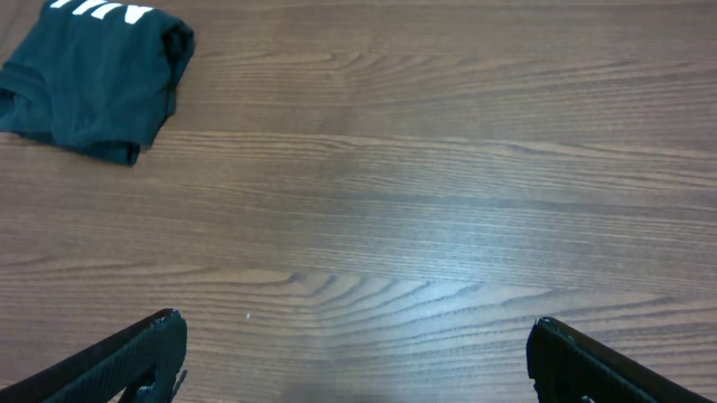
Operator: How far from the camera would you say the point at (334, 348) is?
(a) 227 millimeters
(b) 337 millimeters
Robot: (b)
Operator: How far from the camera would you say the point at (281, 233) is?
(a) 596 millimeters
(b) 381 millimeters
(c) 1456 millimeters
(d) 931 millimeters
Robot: (b)
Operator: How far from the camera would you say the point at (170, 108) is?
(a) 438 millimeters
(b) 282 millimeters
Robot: (a)
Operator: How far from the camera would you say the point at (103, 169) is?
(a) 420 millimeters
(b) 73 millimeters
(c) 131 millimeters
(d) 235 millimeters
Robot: (a)
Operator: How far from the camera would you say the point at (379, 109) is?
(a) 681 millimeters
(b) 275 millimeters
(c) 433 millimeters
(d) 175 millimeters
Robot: (c)
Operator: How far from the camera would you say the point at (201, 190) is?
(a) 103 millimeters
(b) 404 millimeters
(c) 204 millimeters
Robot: (b)
